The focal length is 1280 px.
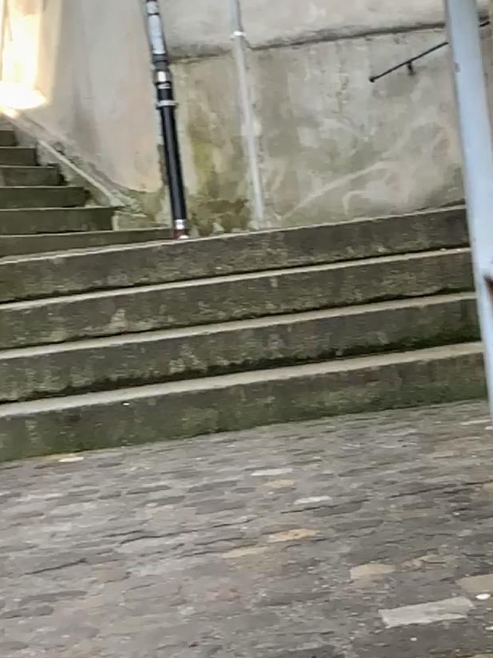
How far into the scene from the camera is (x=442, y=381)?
3.98 metres

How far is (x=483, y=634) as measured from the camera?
1579 millimetres

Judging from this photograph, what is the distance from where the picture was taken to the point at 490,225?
1298 mm

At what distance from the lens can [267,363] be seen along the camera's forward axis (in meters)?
4.25

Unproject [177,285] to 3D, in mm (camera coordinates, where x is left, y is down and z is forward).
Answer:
(253, -162, 4759)

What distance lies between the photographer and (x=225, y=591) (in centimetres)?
195

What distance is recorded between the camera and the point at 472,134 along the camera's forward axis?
1358mm

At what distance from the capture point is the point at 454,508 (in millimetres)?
2348

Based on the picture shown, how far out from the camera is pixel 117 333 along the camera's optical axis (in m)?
4.48

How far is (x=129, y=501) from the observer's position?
2902 millimetres
